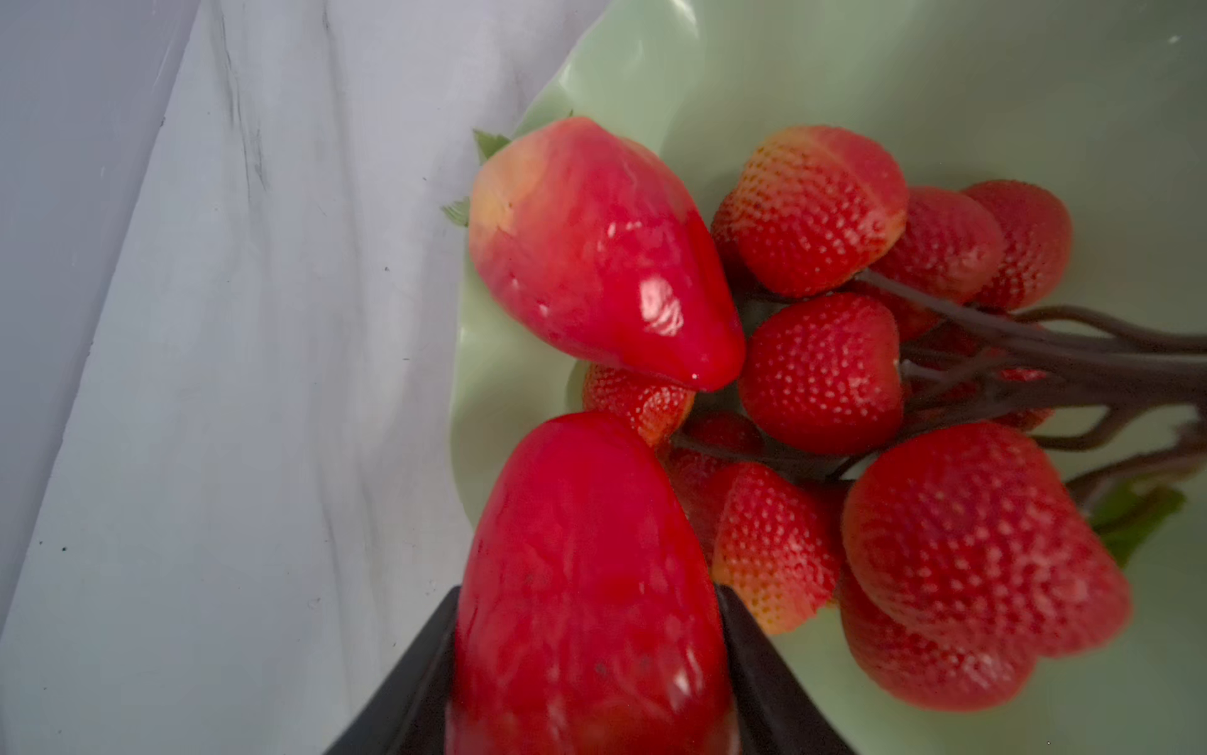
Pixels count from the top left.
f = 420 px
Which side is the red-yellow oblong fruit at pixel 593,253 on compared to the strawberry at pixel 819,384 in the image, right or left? left
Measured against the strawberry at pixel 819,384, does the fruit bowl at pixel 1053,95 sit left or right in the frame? right
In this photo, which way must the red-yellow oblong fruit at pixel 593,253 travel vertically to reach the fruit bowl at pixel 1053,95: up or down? up
